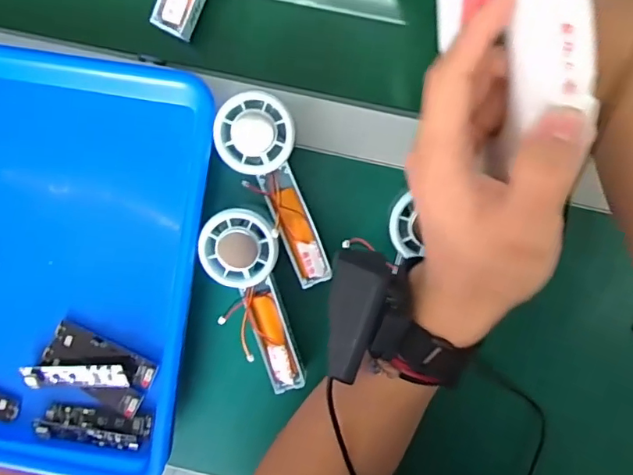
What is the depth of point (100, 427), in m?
0.434
